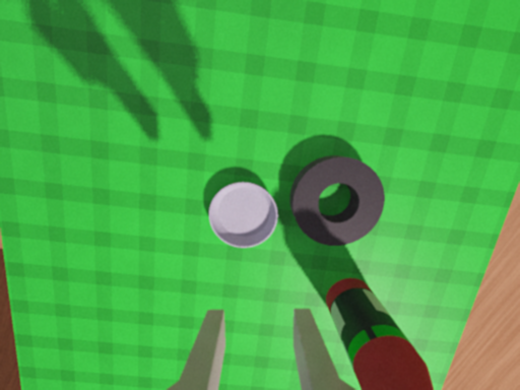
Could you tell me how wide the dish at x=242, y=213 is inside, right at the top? About 53mm
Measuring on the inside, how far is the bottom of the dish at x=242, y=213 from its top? About 10mm
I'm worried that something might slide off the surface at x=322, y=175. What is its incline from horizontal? About 0 degrees
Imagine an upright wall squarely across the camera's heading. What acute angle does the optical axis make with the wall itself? About 13 degrees
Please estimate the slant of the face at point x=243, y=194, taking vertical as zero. About 90 degrees
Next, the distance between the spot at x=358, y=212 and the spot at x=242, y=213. About 93mm
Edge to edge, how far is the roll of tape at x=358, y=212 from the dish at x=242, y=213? About 12mm
